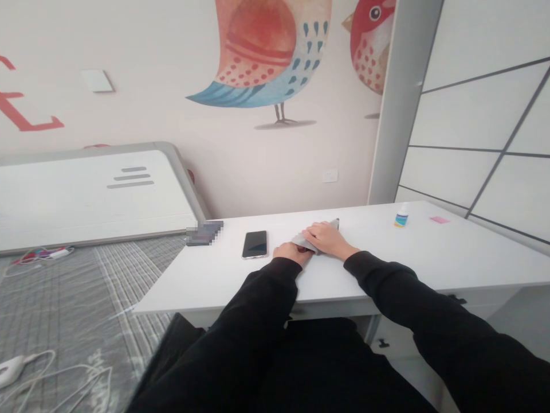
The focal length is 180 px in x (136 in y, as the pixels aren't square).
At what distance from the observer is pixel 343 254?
1.360 feet

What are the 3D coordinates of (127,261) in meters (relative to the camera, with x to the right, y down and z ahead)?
(-0.653, 0.325, 0.833)

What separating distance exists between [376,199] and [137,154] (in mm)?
1227

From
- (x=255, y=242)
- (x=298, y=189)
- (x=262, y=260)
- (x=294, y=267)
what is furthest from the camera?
(x=298, y=189)

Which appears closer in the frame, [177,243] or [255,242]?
[255,242]

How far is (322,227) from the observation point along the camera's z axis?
448 mm

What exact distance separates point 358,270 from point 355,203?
898 millimetres

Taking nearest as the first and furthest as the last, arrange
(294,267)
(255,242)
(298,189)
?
(294,267)
(255,242)
(298,189)

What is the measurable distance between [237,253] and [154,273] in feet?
1.48

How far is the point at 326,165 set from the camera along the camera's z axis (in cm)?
101.7

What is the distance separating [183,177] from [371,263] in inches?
34.30

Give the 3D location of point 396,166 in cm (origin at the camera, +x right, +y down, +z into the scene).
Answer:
(59.9, -25.8, 87.2)

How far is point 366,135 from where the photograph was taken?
0.95 meters

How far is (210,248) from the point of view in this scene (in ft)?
1.86

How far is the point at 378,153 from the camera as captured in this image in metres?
0.92

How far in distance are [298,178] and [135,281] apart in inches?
37.36

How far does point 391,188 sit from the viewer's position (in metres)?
0.94

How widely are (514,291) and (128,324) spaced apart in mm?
986

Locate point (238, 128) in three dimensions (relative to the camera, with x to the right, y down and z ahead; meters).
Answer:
(-0.172, -0.499, 0.896)

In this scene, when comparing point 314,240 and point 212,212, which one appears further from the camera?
point 212,212

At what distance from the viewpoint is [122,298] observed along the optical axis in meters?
0.62

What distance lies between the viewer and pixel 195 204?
94.7 centimetres
